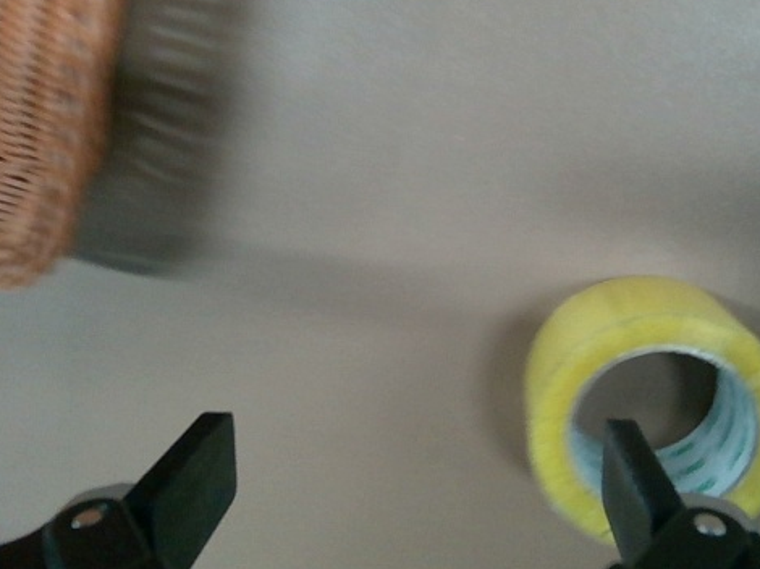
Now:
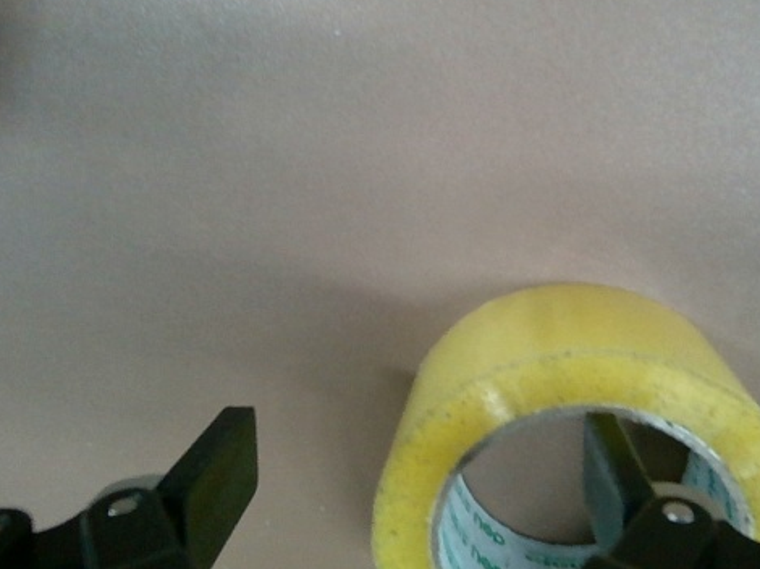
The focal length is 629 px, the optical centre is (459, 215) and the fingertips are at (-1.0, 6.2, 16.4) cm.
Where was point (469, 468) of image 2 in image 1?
[585, 394]
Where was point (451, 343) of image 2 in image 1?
[561, 319]
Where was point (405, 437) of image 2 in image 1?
[542, 380]
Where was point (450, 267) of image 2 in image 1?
[549, 272]
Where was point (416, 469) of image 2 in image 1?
[552, 400]
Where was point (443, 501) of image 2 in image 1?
[571, 417]
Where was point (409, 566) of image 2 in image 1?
[555, 461]
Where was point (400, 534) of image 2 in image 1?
[546, 442]
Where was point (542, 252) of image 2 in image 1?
[607, 257]
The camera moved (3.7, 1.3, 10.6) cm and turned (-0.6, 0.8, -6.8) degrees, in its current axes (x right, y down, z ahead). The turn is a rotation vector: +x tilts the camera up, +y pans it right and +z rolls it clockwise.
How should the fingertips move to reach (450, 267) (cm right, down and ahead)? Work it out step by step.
In image 1: (549, 272)
Lens distortion: small
Without the rotation = (549, 272) rotated by (0.6, -0.8, 6.8) degrees = (533, 275)
Parallax in x = 533 - 450 = 83 px
Pixels from centre = 533 - 459 = 74 px
Depth = (focal length * move right - pixels from centre * move ahead) / parallax = (629 * 3.7 - 74 * 10.6) / 83 = (2327.3 - 784.4) / 83 = 1542.9 / 83 = 18.6 cm
Right of the camera = (x - centre x) * depth / focal length = (450 - 459) * 18.6 / 629 = -0.3 cm
Down from the camera = (y - centre y) * depth / focal length = (267 - 215) * 18.6 / 629 = 1.5 cm
From the fingertips = (right, down, depth) - fingertips = (-0.3, 1.5, 18.6) - (-1.0, 6.2, 16.4) = (0.7, -4.7, 2.2) cm
Between the fingers? no
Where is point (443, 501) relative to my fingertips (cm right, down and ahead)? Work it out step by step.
In image 1: (571, 417)
Lens distortion: small
Without the rotation = (571, 417) rotated by (0.6, -0.8, 6.8) degrees = (537, 421)
Parallax in x = 537 - 443 = 94 px
Pixels from centre = 537 - 459 = 78 px
Depth = (focal length * move right - pixels from centre * move ahead) / parallax = (629 * 3.7 - 78 * 10.6) / 94 = (2327.3 - 826.8) / 94 = 1500.5 / 94 = 16.0 cm
Right of the camera = (x - centre x) * depth / focal length = (443 - 459) * 16.0 / 629 = -0.4 cm
Down from the camera = (y - centre y) * depth / focal length = (501 - 215) * 16.0 / 629 = 7.3 cm
From the fingertips = (right, down, depth) - fingertips = (-0.4, 7.3, 16.0) - (-1.0, 6.2, 16.4) = (0.6, 1.1, -0.4) cm
Between the fingers? maybe
